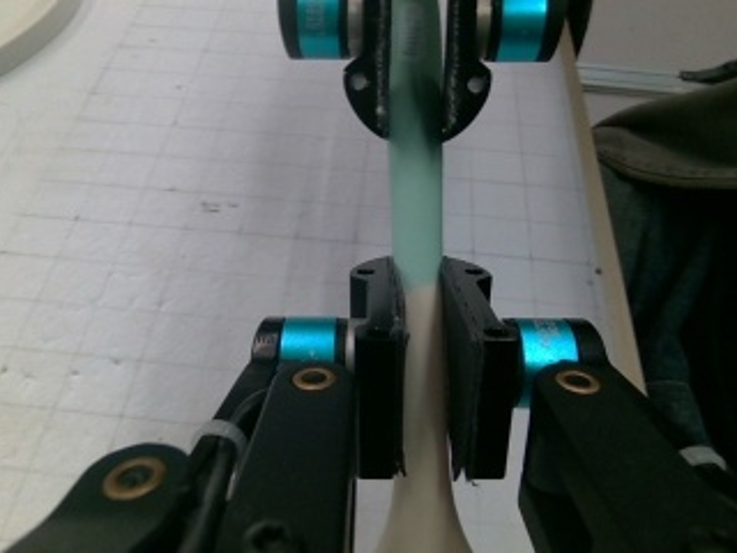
1. Depth reading at the rod at pixel column 415, row 197 (cm)? Just the number.
10.0
2. Depth reading at the spot at pixel column 565, row 183 (cm)? Just the number.
22.4
3. Depth reading at the spot at pixel column 130, row 319 (cm)? Just the number.
18.6
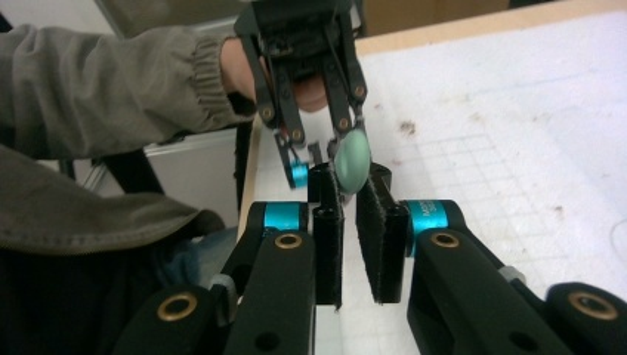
4. Depth reading at the oval green bowl at pixel column 352, row 164 (cm)? Just the number.
9.4
5. Depth reading at the spot at pixel column 363, row 303 (cm)? Just the number.
23.3
6. Depth reading at the spot at pixel column 9, row 120 (cm)? Just the number.
31.6
